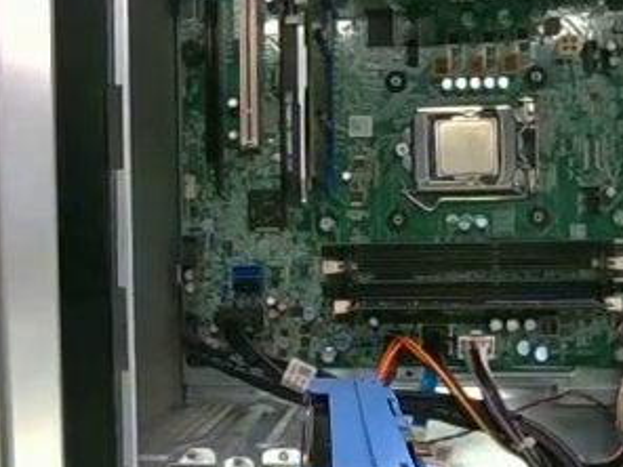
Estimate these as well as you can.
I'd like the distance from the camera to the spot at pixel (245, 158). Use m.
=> Close to 0.466 meters.
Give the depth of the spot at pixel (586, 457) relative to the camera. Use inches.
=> I'd say 17.7 inches.
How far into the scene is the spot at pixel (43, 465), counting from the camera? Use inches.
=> Depth: 19.7 inches.
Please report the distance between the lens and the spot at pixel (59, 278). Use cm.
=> It's roughly 31.2 centimeters from the lens.
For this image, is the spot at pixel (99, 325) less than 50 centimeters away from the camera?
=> Yes
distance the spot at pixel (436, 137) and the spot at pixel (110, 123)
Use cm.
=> About 19.7 centimeters, straight-line.
